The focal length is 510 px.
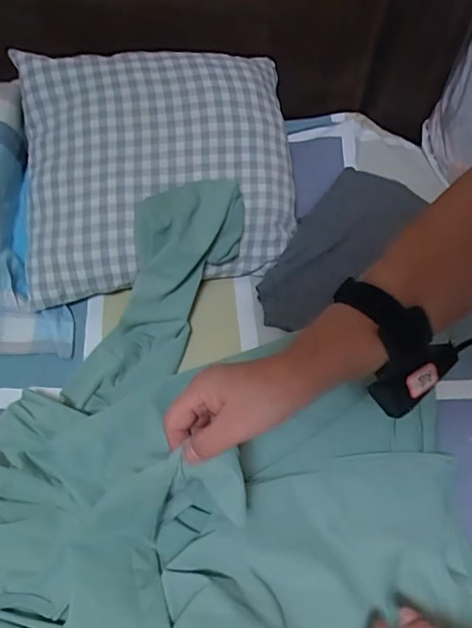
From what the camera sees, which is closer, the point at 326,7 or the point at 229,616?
the point at 229,616

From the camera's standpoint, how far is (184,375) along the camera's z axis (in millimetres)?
578

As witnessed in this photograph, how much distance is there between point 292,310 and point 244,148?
0.679 feet

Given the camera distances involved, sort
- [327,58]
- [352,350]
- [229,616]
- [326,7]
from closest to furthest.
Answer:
[352,350] < [229,616] < [326,7] < [327,58]

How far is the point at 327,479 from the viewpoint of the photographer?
1.747 feet

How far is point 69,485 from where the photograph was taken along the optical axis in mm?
503

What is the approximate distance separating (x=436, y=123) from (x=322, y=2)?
25.8 centimetres

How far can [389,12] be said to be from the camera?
741 millimetres

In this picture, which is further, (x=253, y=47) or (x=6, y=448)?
(x=253, y=47)

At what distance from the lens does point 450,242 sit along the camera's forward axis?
349 millimetres

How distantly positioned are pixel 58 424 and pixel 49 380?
8.1 cm

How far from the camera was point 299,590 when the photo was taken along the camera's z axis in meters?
0.470

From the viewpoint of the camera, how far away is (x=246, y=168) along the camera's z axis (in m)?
0.623

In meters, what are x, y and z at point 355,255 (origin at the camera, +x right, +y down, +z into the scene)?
(0.153, -0.074, 0.656)

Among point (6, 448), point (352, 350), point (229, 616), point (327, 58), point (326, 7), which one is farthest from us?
point (327, 58)

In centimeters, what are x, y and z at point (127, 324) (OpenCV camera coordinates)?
(-12.4, 1.3, 59.4)

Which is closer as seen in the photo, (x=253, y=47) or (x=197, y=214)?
(x=197, y=214)

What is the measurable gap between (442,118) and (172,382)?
566 millimetres

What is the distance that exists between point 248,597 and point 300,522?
8.3 centimetres

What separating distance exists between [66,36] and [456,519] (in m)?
0.797

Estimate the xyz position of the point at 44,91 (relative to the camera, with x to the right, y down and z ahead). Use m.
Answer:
(-0.230, -0.267, 0.624)

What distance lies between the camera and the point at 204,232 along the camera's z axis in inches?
22.66

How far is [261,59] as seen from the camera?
69.8cm
